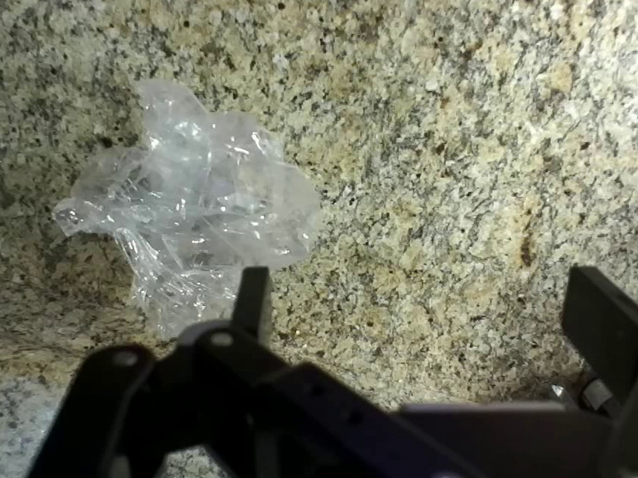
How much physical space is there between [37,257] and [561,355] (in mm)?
496

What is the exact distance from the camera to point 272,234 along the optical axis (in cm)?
47.1

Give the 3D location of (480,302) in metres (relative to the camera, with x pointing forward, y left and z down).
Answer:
(0.508, -0.151, 0.059)

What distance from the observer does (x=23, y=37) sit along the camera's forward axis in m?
0.419

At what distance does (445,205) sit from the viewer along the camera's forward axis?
0.472 m

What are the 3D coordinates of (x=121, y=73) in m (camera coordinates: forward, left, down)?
(0.429, 0.156, -0.130)

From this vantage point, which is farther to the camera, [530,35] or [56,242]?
[56,242]

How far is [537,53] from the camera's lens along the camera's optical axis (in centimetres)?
42.4

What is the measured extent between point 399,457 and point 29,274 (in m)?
0.498

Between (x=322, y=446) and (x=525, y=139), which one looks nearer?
(x=322, y=446)

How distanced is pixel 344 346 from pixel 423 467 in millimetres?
458

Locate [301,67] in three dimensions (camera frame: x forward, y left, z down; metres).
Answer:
(0.429, 0.014, -0.136)

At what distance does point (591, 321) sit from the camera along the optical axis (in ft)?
0.480

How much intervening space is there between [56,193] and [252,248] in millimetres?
174

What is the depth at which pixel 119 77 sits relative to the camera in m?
0.430

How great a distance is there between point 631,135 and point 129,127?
41.2cm

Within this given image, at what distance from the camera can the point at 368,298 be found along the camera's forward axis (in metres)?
0.507

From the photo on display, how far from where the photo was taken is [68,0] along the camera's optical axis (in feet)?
1.344

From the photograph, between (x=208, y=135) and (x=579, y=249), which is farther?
(x=579, y=249)

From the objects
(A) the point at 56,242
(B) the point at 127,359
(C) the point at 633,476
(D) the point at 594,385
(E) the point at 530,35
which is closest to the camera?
(C) the point at 633,476

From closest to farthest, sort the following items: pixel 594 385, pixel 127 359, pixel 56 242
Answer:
pixel 127 359
pixel 56 242
pixel 594 385

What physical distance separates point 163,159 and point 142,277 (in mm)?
96

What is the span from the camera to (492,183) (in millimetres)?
465
